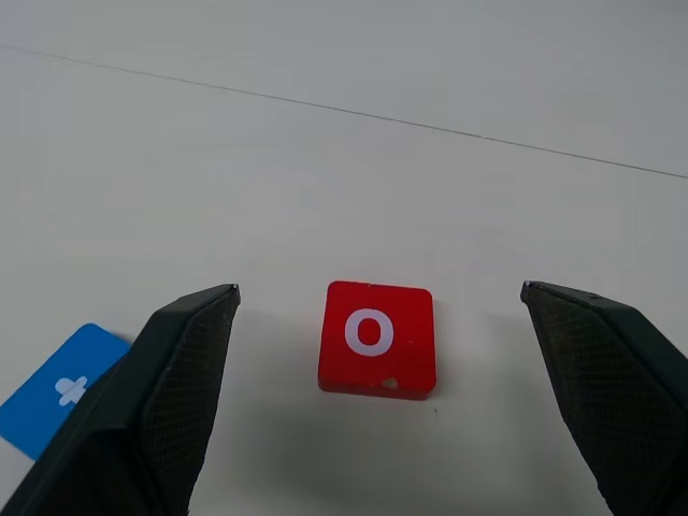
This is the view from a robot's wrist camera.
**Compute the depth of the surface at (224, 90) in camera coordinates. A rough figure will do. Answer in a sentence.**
The surface at (224, 90) sits 20 centimeters from the camera.

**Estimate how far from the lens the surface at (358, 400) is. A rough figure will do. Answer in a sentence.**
The estimated depth of the surface at (358, 400) from the camera is 12 centimeters.

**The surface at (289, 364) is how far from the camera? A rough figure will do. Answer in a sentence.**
In this image, the depth of the surface at (289, 364) is roughly 12 centimeters.

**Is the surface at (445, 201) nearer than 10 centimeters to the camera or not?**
No.

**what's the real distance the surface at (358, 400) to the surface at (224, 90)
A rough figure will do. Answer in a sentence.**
The surface at (358, 400) and the surface at (224, 90) are 16 centimeters apart.

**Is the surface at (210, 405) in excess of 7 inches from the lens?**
No.

